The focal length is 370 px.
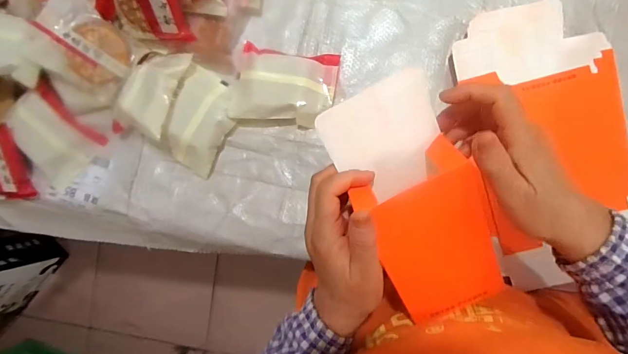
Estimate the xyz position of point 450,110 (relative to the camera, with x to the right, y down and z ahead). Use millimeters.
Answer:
(116, -56, 316)

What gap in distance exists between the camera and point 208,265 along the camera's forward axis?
1.448 metres

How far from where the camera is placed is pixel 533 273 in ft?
1.364

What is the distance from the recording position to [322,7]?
46.4 centimetres

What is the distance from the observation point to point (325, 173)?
1.036 ft

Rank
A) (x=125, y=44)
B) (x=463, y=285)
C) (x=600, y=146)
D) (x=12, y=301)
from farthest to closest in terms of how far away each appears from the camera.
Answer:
(x=12, y=301) → (x=125, y=44) → (x=600, y=146) → (x=463, y=285)

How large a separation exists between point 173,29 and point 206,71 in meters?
0.061

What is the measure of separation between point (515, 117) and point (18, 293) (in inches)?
54.38

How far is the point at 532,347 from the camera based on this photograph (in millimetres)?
248

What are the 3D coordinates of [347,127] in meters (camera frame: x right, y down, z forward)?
(0.027, -0.040, 0.304)

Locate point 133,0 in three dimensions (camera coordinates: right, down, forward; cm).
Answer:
(-20.2, -19.7, 41.4)

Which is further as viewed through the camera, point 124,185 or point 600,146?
point 124,185

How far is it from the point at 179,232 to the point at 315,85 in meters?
0.256

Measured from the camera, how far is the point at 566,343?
0.822 ft

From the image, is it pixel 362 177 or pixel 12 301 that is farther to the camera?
pixel 12 301

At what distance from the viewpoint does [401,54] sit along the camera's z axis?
45.3 centimetres

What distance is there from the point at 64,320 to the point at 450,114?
4.586 feet

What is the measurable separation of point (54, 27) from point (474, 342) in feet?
1.800

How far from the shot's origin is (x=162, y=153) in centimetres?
48.5

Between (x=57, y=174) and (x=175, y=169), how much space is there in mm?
167

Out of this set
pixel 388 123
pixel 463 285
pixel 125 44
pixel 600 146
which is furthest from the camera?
pixel 125 44

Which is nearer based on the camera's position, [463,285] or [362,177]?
[362,177]

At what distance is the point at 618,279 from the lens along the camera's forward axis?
0.276m
